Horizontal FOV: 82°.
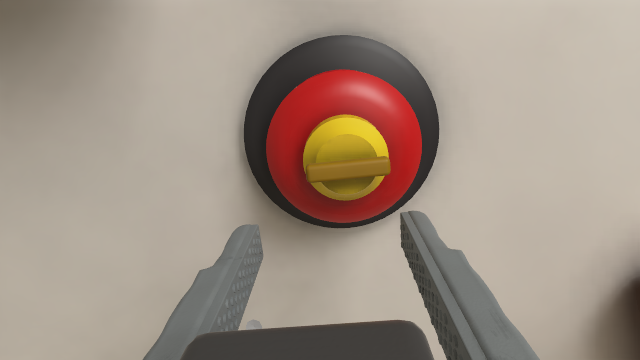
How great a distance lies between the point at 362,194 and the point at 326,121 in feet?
0.13

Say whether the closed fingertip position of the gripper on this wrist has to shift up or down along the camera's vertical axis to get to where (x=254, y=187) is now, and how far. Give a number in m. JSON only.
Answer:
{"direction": "up", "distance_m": 0.020}

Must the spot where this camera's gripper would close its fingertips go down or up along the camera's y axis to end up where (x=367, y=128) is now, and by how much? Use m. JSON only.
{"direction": "up", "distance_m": 0.048}

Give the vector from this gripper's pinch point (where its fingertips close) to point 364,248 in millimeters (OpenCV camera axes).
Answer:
(26, 22, 84)

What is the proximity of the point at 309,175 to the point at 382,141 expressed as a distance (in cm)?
3.9

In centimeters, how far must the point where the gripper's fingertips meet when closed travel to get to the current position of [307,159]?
3.6

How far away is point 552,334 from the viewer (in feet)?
0.89

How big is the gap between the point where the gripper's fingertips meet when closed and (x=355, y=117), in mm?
55

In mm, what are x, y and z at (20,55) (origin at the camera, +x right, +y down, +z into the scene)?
(-176, -73, 215)

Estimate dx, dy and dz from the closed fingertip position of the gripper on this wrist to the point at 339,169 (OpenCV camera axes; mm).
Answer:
(4, -29, -13)

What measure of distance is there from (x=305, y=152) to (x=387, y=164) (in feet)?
0.13

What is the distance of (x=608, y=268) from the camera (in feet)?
0.83

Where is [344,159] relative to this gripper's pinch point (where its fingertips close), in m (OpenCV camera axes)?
(0.006, -0.034, -0.004)

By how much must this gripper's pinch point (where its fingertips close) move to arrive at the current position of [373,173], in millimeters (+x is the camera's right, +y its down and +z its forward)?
(18, -28, -12)

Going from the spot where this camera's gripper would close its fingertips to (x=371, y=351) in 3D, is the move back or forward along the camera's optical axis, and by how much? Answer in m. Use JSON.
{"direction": "back", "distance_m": 0.124}

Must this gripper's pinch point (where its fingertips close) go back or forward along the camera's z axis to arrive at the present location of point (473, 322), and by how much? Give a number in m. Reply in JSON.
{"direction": "back", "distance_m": 0.076}

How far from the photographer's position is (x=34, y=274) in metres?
0.26

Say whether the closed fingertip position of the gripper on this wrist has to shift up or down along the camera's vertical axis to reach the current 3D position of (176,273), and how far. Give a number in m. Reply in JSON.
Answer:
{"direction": "down", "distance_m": 0.041}

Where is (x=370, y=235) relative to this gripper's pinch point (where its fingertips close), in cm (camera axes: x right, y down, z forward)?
(3.0, 1.3, 8.1)

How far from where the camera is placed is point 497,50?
21.1cm
